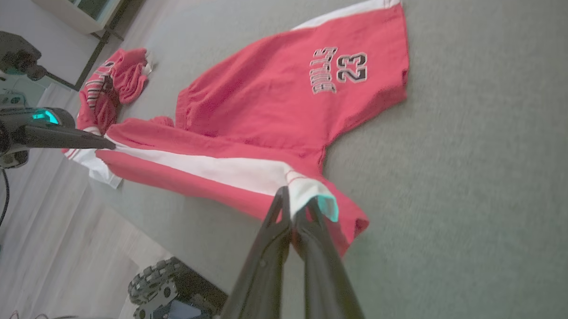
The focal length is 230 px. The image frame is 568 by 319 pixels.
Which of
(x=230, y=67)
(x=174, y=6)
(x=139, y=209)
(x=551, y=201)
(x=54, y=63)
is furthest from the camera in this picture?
(x=54, y=63)

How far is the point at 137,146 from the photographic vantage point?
0.844 ft

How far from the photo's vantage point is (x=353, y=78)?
0.825ft

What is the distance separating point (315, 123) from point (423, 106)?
0.10 meters

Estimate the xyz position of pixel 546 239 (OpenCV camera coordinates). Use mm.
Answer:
(187, 57, 147)

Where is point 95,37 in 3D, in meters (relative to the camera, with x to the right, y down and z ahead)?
(-1.564, -1.013, 1.972)

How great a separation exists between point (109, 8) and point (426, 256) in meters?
2.38

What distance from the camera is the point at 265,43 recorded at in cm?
31.1

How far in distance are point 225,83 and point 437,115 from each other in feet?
0.81

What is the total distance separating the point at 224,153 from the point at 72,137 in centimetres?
15.9

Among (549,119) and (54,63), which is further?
(54,63)

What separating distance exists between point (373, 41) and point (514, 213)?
210 millimetres

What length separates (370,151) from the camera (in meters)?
0.23

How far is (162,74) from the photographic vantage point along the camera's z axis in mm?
487

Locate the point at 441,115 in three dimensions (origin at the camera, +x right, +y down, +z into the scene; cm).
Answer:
(14.2, -4.0, 20.6)

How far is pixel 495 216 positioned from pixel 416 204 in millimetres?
55

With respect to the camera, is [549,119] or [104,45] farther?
[104,45]

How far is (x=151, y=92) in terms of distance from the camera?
0.48m

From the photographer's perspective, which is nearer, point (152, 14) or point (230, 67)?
point (230, 67)

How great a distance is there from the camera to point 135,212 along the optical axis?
40.7 cm

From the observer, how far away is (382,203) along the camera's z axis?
8.08 inches

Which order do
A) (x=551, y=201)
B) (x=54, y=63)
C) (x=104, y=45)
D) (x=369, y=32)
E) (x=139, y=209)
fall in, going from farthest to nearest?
1. (x=104, y=45)
2. (x=54, y=63)
3. (x=139, y=209)
4. (x=369, y=32)
5. (x=551, y=201)

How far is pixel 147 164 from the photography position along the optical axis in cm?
22.2
